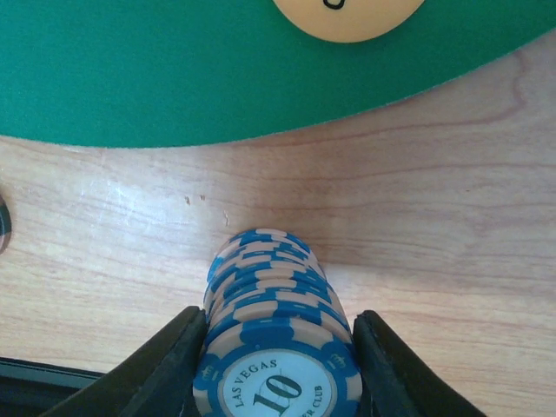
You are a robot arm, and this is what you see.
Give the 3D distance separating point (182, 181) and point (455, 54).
~91 mm

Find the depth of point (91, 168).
~113 mm

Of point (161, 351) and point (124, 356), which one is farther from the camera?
point (124, 356)

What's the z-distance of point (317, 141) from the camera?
~108 mm

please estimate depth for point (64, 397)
~149 mm

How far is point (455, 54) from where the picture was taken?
~96 mm

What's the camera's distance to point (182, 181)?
~114 mm

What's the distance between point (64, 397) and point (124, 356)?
~39 mm

